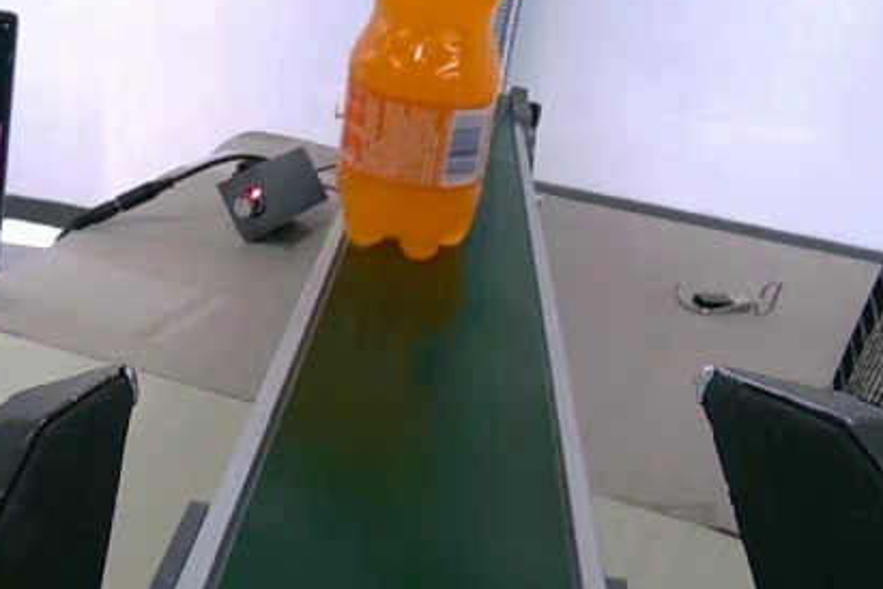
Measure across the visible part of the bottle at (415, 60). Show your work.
Real size ≈ 5.7 cm
Endpoints: (353, 50), (499, 74)
Apparent size = √((499 − 353)² + (74 − 50)²) = 148 px
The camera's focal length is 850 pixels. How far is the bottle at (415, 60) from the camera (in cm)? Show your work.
Distance = focal length × real size / apparent size = 850 × 5.7 / 148 = 32.7 cm
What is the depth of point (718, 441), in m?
0.10
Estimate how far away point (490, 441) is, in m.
0.23
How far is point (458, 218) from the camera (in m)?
0.35
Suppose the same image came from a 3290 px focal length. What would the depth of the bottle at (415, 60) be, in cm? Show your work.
Distance = focal length × real size / apparent size = 3290 × 5.7 / 148 = 126.7 cm
